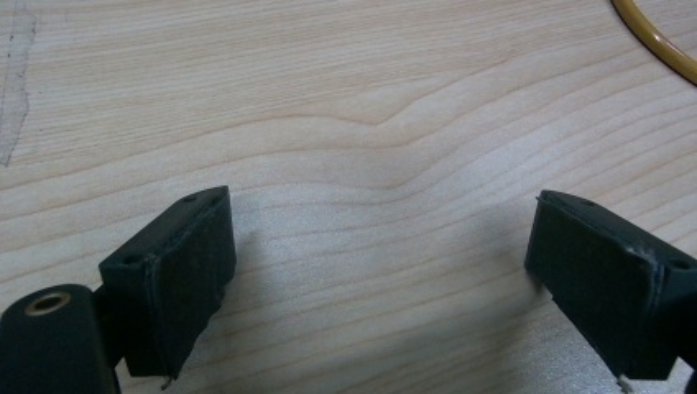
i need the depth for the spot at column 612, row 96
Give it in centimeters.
15.4 cm or so.
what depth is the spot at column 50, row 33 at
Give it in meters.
About 0.159 m from the camera.
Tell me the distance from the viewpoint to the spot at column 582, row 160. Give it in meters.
Around 0.140 m.
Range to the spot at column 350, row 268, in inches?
Approximately 4.8 in.
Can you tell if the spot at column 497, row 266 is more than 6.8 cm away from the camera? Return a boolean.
true
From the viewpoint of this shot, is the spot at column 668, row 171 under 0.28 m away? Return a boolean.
true
